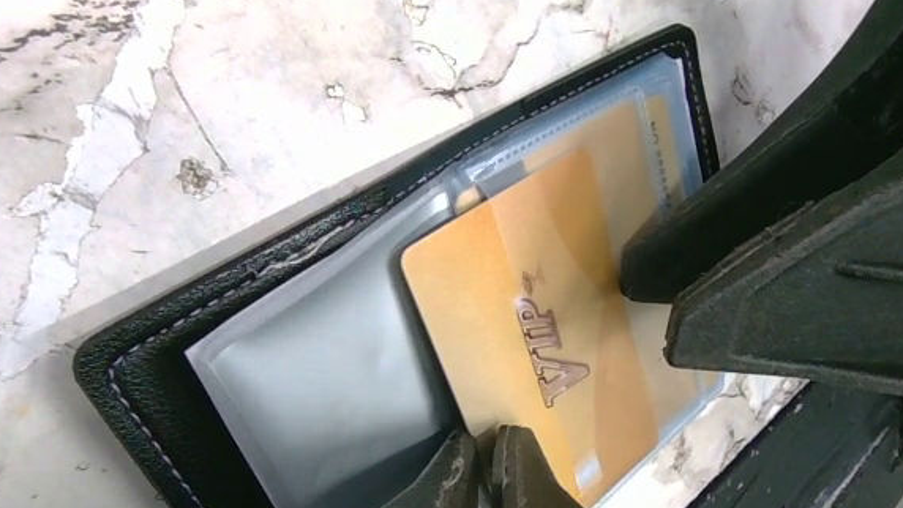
the way the card holder at pixel (136,374) has to move sideways to be horizontally centred in the shot: right.
The gold VIP card at pixel (550,347) sits, compared with the card holder at pixel (136,374), to the right in the photo.
Camera depth of the gold VIP card at pixel (550,347) relative to the card holder at pixel (136,374): farther.
